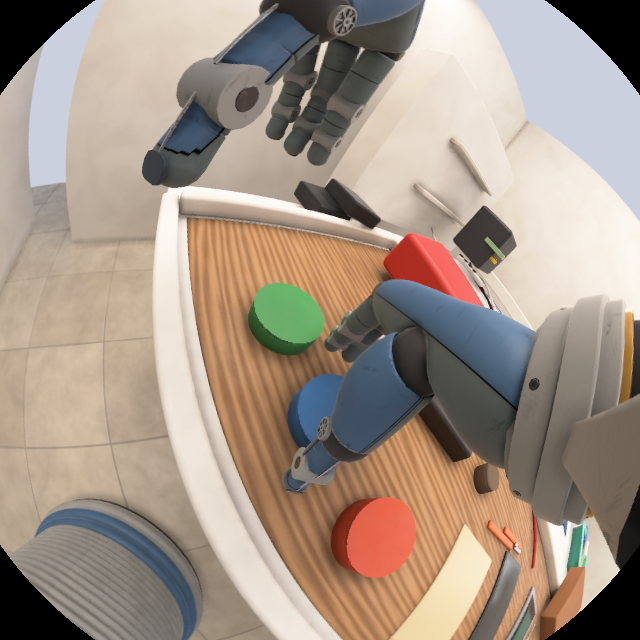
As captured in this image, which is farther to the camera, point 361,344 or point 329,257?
point 329,257

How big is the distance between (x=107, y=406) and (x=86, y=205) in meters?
1.087

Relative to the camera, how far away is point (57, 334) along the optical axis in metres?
0.586

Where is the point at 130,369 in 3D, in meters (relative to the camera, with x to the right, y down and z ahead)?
(-0.793, 0.207, 0.749)

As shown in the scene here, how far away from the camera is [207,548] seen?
1.598 feet

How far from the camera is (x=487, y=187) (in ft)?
3.240

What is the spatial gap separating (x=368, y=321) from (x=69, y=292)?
4.663 feet

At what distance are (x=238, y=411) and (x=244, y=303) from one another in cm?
16.6

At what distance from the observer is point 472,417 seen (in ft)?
0.222

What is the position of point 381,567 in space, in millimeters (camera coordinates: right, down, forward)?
(70, 283, 155)

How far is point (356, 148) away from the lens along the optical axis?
0.780 meters

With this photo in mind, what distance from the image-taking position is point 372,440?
0.122m

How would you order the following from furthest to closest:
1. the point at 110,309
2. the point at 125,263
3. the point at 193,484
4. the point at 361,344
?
1. the point at 125,263
2. the point at 110,309
3. the point at 361,344
4. the point at 193,484

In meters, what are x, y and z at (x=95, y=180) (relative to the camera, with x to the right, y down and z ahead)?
(-1.175, -0.730, 0.667)

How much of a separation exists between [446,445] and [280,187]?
153.5cm

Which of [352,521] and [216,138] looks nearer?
[216,138]

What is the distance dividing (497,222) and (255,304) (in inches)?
46.71

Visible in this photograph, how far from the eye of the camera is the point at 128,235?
105.3 cm

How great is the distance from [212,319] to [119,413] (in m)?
0.793

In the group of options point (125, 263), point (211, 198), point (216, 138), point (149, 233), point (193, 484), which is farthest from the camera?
point (149, 233)

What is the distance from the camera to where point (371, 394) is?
0.377 ft

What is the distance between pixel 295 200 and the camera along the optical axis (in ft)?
4.805

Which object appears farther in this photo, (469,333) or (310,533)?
(310,533)
